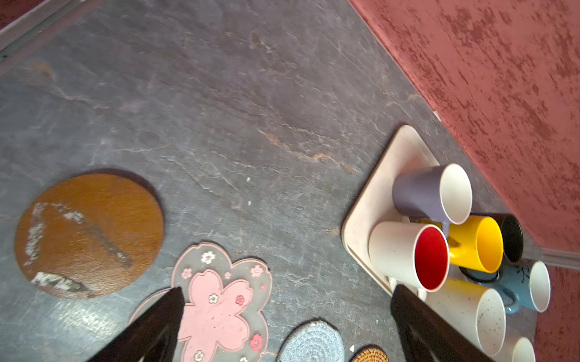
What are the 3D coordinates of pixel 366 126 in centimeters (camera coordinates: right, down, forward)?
(13.8, -9.3, 38.3)

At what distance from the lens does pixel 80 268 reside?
193 mm

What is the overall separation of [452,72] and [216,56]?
45.0 cm

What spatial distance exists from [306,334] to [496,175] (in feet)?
2.038

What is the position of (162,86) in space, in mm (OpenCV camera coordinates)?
(-149, -104, 244)

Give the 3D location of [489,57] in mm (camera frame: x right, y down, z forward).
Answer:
(352, -204, 373)

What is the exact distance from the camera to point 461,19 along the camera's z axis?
35.2cm

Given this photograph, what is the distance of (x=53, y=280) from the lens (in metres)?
0.184

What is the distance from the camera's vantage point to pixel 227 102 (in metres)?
0.276

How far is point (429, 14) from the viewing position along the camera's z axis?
0.370 metres

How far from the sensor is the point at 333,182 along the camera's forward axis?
0.340 m

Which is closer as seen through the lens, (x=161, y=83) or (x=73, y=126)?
(x=73, y=126)

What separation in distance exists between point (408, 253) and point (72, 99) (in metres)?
0.420

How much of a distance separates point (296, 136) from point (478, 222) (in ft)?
1.010

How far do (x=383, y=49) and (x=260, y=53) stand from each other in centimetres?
27.0

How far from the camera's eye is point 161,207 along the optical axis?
0.770 ft

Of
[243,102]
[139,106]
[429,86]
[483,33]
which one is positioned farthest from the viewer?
[429,86]

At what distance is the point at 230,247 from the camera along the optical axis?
26.4 cm

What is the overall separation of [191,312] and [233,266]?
62 mm

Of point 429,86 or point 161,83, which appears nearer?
point 161,83

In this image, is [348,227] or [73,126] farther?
[348,227]

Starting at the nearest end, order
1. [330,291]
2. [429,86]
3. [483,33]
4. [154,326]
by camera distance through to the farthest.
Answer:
[154,326]
[330,291]
[483,33]
[429,86]

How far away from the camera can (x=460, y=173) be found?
1.136 feet
